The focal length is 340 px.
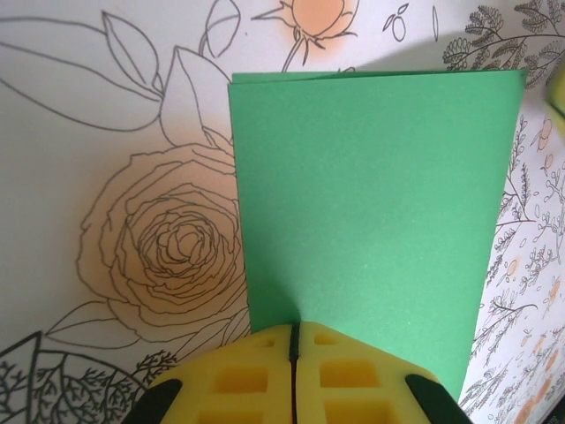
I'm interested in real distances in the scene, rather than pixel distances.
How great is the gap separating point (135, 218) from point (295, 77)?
0.042 metres

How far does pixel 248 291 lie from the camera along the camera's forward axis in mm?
80

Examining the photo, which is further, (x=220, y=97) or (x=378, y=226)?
(x=378, y=226)

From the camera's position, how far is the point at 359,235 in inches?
3.77

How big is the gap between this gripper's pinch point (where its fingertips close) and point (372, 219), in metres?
0.040

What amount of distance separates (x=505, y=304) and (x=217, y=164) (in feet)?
0.614

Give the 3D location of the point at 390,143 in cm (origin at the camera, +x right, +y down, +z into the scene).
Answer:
(2.8, -1.8, 9.1)

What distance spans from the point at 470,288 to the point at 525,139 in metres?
0.067

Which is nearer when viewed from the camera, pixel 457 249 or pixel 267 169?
pixel 267 169

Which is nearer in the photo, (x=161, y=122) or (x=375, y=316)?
(x=161, y=122)

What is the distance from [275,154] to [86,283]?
0.043 meters

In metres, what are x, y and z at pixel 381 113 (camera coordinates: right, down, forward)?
(0.024, -0.025, 0.086)

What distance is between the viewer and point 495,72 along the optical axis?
0.364ft

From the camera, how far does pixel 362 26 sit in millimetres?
77

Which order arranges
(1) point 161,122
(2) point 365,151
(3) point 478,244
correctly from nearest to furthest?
(1) point 161,122 < (2) point 365,151 < (3) point 478,244

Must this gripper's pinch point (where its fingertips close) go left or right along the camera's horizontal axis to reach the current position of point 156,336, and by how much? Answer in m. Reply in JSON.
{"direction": "left", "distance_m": 0.028}

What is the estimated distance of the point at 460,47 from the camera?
9.9 centimetres

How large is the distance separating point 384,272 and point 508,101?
77 millimetres

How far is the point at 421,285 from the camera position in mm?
124

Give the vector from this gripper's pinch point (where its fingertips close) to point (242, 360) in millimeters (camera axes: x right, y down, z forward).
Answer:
(-11, -4, -24)

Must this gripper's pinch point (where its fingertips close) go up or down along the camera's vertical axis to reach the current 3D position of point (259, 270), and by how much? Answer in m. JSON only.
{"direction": "up", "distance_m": 0.021}

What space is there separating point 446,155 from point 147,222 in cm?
9.0

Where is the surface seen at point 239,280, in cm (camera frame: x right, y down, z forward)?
(-1.0, 1.5, 7.8)

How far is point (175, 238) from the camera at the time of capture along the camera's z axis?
66 mm

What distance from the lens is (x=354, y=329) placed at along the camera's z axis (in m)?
0.108

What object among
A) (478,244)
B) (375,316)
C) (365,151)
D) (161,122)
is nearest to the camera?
(161,122)

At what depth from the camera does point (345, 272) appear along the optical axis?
9.7 cm
